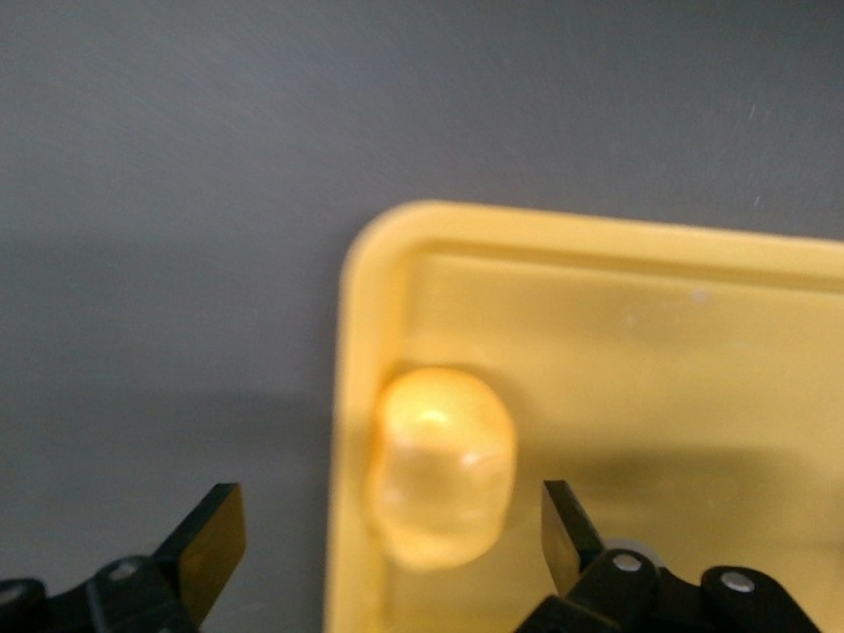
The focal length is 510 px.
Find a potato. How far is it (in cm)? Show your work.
Position in the image: (442, 482)
Edges: (429, 570), (455, 370)
Span in the image = √((455 - 429)² + (570 - 370)²) = 202 px
True span ≈ 8.6 cm
Distance from the camera = focal length · true span / span in the image = 510 · 8.6 / 202 = 21.7 cm
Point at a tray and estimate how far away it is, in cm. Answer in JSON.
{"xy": [633, 330], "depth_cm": 22.7}
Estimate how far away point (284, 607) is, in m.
0.27
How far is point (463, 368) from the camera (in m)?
0.23
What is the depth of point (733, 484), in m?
0.24
